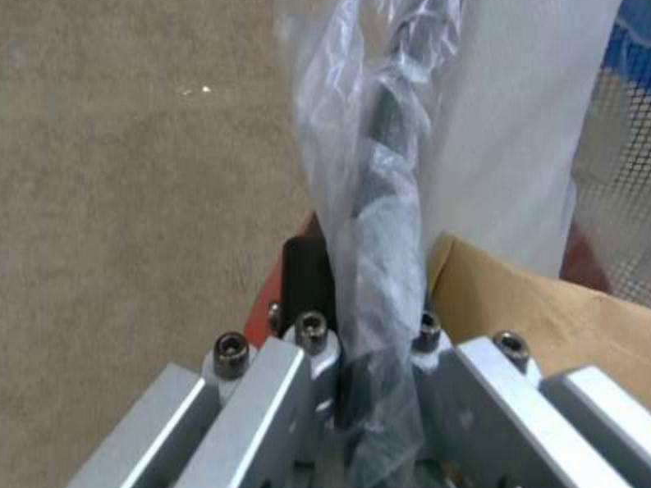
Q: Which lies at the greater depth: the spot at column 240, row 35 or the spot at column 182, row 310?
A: The spot at column 240, row 35.
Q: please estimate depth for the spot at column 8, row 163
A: 16.9 in.
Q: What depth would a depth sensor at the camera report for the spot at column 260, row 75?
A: 24.3 in.
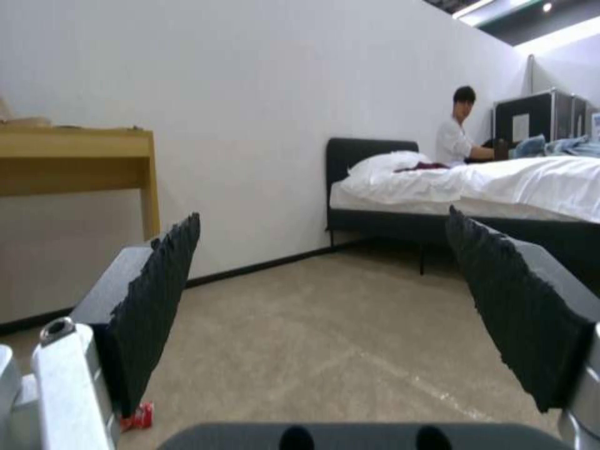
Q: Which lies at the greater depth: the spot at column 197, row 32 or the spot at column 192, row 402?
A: The spot at column 197, row 32.
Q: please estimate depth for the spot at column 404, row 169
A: 104.2 in.
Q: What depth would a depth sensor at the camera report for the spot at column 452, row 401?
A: 37.7 in.
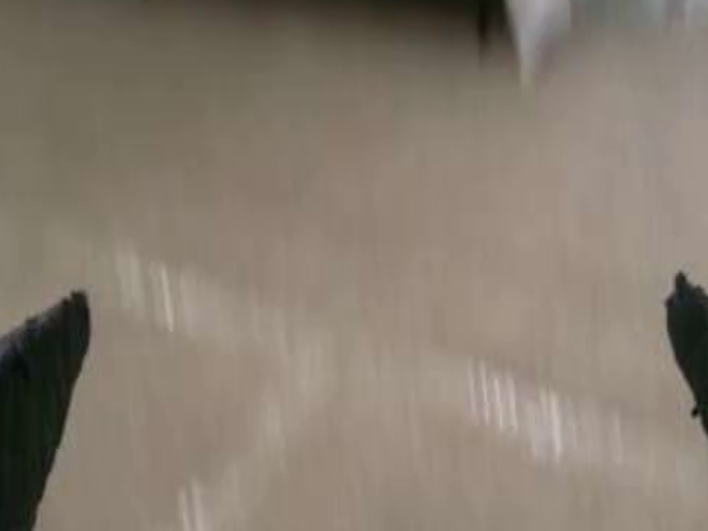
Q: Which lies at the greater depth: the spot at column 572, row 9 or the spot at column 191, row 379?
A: The spot at column 572, row 9.
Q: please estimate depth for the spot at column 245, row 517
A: 23.8 in.
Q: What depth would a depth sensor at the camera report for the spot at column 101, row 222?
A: 37.0 in.
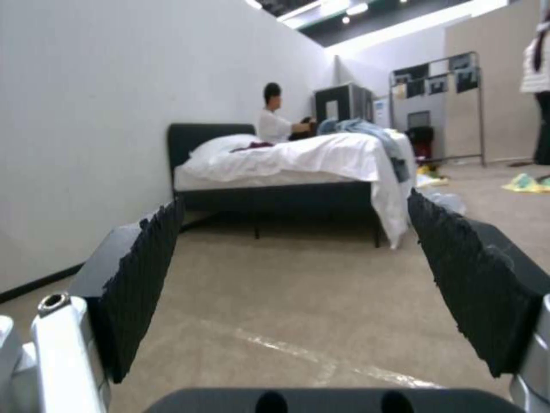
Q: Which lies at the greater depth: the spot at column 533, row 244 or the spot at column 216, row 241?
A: The spot at column 216, row 241.
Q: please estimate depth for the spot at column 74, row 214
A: 82.1 in.
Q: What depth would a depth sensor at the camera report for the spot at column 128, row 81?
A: 96.9 in.
